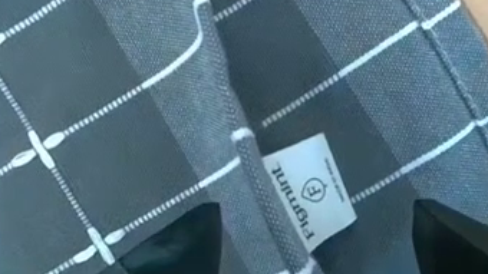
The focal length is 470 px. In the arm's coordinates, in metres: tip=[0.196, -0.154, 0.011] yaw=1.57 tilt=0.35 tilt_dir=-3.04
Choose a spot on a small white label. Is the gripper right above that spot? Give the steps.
Small white label: at (307, 190)
Going straight down, the gripper lands at: (316, 217)
Offset right in the image: about -0.002 m
Offset up in the image: about 0.007 m
Image right, in the arm's axes = (cos(yaw), sin(yaw)) = (cos(1.57), sin(1.57)) = (0.001, 1.000)
Image up, in the arm's axes = (-sin(yaw), cos(yaw)) = (-1.000, 0.001)
Move = offset right * image right + offset up * image up = -0.002 * (0.001, 1.000) + 0.007 * (-1.000, 0.001) = (-0.007, -0.002) m
New position = tip + move = (0.196, -0.154) + (-0.007, -0.002) = (0.189, -0.156) m
Distance to move = sqrt((-0.007)^2 + (-0.002)^2) = 0.007 m
Lined up (within 0.02 m)? 0.007 < 0.02, so yes
